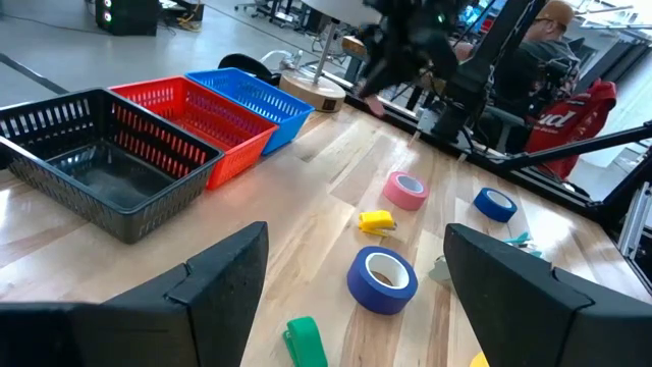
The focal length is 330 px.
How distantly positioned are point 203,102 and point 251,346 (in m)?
0.324

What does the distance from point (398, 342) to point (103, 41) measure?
354.7 cm

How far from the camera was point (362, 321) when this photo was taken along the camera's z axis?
28.2 cm

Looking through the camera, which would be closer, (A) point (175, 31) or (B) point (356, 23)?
(B) point (356, 23)

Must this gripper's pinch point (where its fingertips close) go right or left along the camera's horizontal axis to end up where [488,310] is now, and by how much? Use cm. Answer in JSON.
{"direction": "right", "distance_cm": 3.0}

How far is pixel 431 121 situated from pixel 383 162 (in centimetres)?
28.8

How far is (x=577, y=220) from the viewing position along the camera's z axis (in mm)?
664

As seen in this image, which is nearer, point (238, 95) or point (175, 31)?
point (238, 95)

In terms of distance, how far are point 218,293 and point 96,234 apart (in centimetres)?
25.2

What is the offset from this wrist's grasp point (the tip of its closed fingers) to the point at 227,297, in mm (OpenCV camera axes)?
(-33, 6, -35)

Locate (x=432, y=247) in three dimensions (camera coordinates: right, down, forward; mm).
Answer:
(129, 75, 410)

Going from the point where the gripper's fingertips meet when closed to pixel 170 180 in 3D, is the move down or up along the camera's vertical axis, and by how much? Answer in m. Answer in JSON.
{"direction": "up", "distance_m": 0.025}

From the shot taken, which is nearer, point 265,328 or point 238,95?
point 265,328

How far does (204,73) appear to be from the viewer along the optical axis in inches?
18.11

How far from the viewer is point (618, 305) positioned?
5.8 cm

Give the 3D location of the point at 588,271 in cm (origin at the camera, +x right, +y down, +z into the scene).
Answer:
(39.8, 13.0, 49.9)

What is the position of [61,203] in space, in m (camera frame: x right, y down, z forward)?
(-0.222, 0.014, 0.272)

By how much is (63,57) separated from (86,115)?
2757 mm

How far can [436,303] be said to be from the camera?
33.1 centimetres

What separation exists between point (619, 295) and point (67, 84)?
2.731 metres

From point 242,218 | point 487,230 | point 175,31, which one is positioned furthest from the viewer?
point 175,31

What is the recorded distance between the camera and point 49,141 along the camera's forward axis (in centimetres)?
30.1

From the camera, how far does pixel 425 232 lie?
430 mm

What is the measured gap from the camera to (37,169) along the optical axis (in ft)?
0.836

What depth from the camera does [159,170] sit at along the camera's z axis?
1.137 feet

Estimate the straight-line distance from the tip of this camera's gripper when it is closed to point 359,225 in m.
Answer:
0.288

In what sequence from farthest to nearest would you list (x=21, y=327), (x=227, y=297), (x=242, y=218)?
1. (x=242, y=218)
2. (x=227, y=297)
3. (x=21, y=327)
